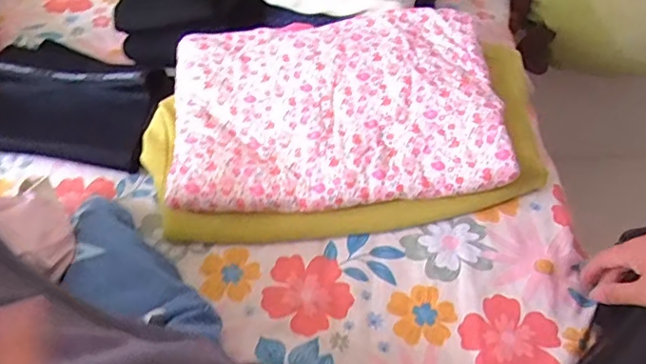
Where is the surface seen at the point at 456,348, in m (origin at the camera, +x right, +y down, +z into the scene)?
(0.144, 0.179, 0.599)

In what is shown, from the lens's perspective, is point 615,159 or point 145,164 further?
point 615,159

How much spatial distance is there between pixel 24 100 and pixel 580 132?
3.662 ft

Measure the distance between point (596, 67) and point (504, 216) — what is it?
0.46m

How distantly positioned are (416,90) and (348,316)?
0.29m

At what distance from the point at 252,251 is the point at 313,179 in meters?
0.12

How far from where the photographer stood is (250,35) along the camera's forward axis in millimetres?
755

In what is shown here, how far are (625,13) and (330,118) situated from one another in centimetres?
52.1

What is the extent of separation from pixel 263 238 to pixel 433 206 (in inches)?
8.37

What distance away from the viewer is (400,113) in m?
0.68

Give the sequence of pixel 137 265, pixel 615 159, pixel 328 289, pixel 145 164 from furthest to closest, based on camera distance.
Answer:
pixel 615 159, pixel 145 164, pixel 328 289, pixel 137 265

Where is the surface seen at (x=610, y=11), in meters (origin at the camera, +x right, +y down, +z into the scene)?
(0.431, -0.255, 0.832)

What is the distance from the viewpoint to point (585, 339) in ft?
1.96

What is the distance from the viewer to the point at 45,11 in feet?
3.07

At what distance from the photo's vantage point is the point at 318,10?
819mm

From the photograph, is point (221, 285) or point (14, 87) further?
point (14, 87)

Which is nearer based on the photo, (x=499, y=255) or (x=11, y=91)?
(x=499, y=255)

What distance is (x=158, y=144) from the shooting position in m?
0.71

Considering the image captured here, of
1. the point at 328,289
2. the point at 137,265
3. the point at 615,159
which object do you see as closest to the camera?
the point at 137,265

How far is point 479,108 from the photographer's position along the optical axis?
667mm

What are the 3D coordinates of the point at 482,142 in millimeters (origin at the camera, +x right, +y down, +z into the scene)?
(189, -47, 655)

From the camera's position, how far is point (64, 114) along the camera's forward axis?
2.528 ft

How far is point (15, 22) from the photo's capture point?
36.04 inches
